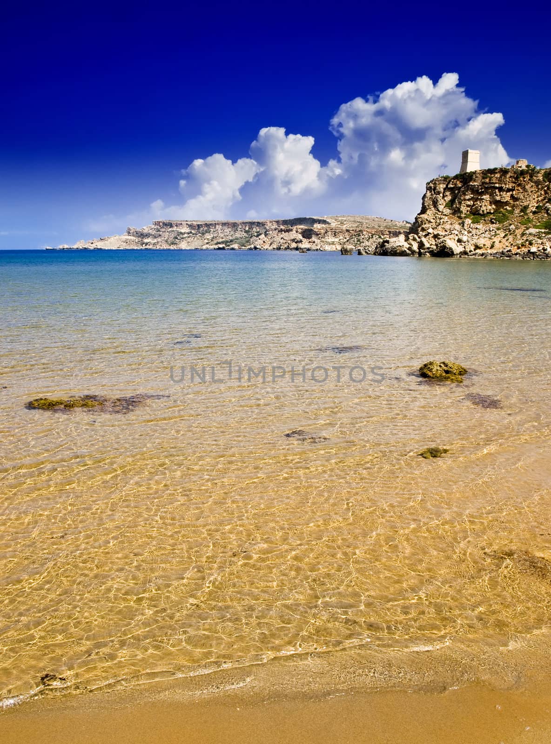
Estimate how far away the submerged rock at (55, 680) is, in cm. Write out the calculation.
Edges: (39, 681), (67, 678)
Actual size ≈ 19.8 cm
Apparent size = √((67 - 39)² + (681 - 678)²) = 28 px
Focal length ≈ 440 px
Distance = focal length · actual size / apparent size = 440 · 19.8 / 28 = 311.1 cm
